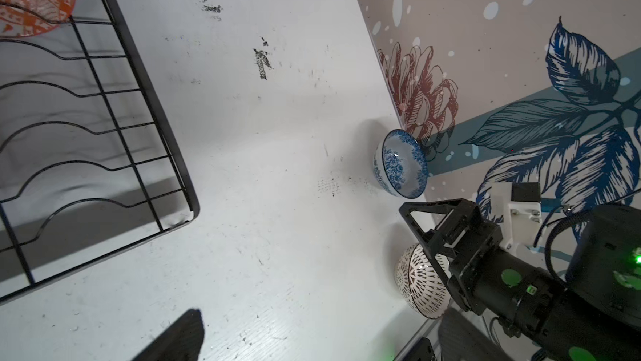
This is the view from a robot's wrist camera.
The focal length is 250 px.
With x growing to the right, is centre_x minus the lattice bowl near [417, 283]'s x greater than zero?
No.
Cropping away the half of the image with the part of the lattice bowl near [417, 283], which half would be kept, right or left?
Left.
